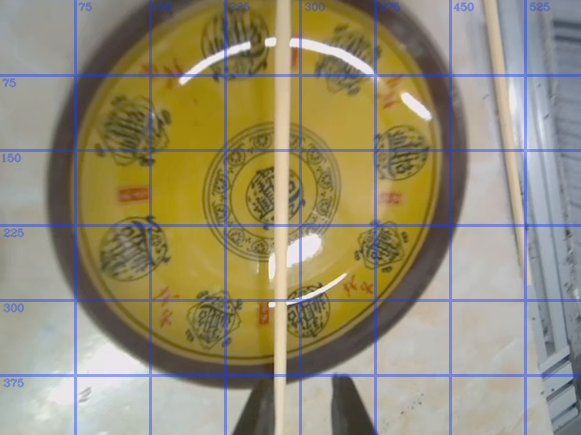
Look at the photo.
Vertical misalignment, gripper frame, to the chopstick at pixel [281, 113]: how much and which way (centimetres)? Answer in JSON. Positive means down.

{"down_cm": -4.9}

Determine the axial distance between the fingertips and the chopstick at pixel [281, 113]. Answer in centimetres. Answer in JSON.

{"result_cm": 6.3}

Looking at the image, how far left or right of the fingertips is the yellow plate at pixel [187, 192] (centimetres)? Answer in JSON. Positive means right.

{"right_cm": -4.5}

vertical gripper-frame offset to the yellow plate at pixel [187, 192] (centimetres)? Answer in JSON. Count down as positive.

{"down_cm": -2.4}

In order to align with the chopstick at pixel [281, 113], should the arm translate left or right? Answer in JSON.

{"result": "left"}

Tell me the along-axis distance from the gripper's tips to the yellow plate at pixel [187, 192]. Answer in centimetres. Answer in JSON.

{"result_cm": 5.4}

